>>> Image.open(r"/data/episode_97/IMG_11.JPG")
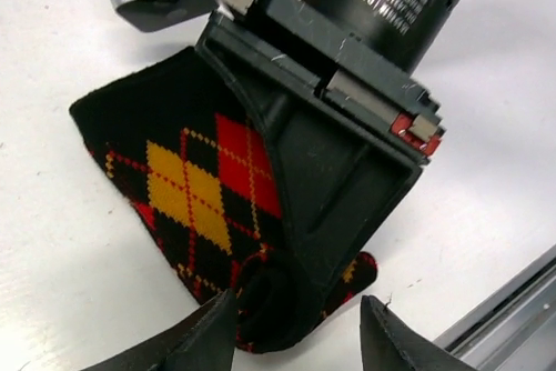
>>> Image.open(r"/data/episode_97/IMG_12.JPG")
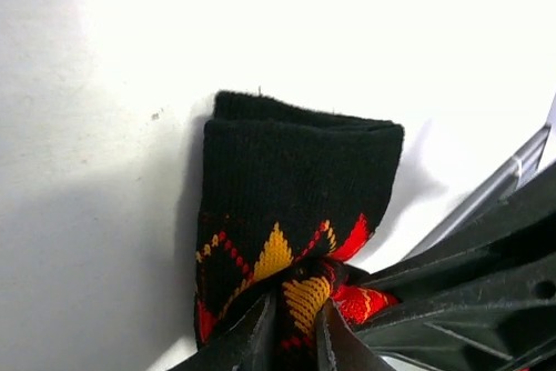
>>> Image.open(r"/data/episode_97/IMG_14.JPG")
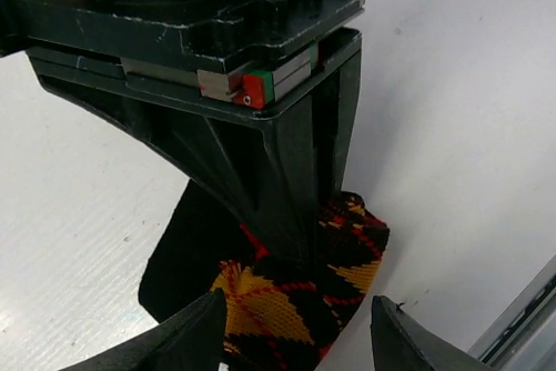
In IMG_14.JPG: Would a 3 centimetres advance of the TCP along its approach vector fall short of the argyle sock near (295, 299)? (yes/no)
No.

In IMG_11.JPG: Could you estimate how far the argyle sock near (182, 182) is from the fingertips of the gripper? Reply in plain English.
That's about 9 centimetres.

